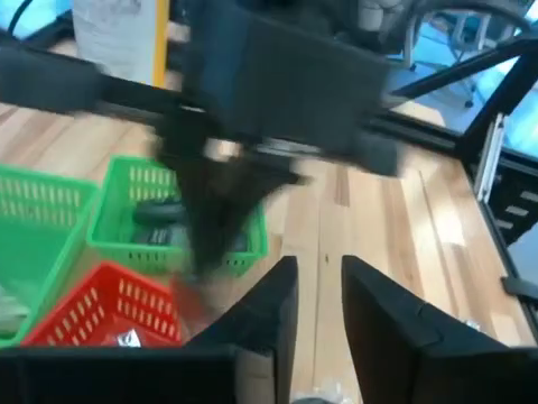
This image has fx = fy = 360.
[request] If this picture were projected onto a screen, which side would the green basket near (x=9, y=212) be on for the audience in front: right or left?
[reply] Left.
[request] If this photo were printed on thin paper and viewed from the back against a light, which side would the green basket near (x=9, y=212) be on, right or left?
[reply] Right.
